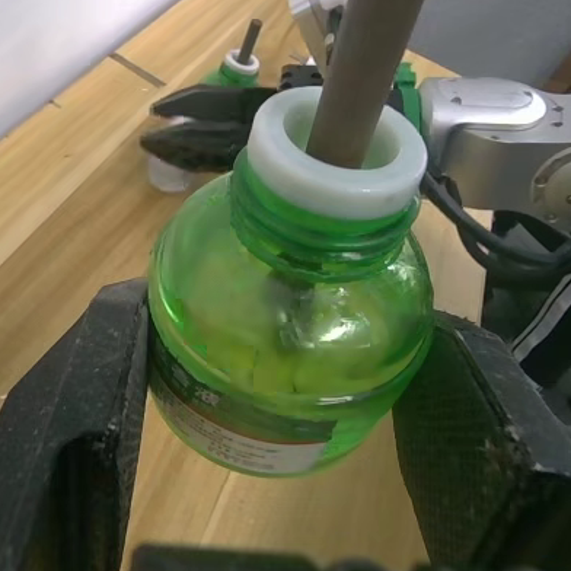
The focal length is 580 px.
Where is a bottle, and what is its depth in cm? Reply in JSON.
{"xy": [290, 286], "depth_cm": 7.3}
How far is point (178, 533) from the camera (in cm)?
23.2
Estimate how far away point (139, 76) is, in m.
0.418
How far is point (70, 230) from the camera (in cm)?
31.5
